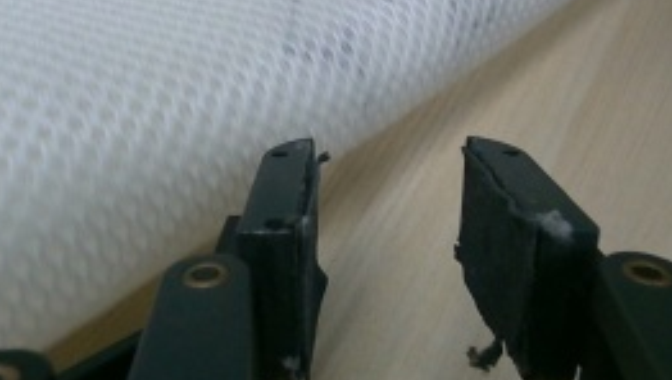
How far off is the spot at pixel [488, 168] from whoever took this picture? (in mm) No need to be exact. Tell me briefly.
In camera coordinates, the spot at pixel [488, 168] has a depth of 86 mm.
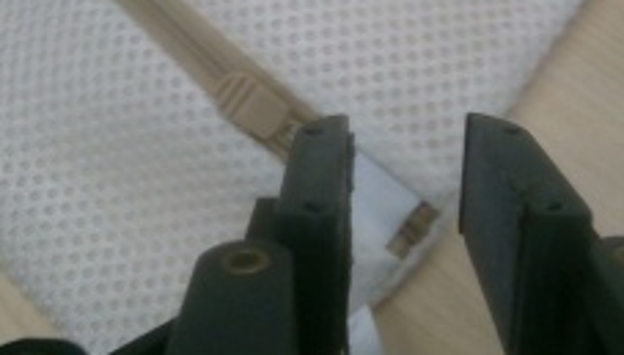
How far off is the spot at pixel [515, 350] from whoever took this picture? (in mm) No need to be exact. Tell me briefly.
In camera coordinates, the spot at pixel [515, 350] has a depth of 76 mm.
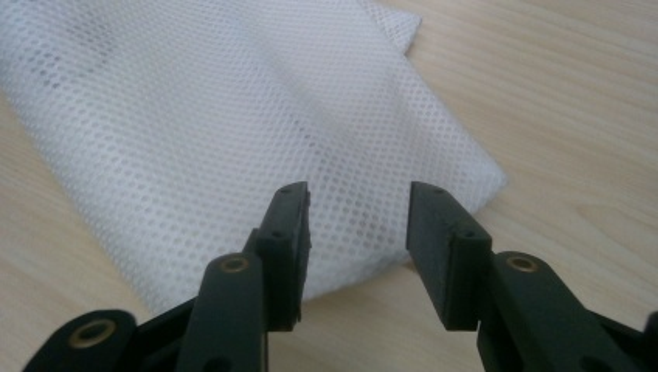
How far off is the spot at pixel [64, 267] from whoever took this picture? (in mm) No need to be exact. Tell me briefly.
In camera coordinates, the spot at pixel [64, 267] has a depth of 158 mm.
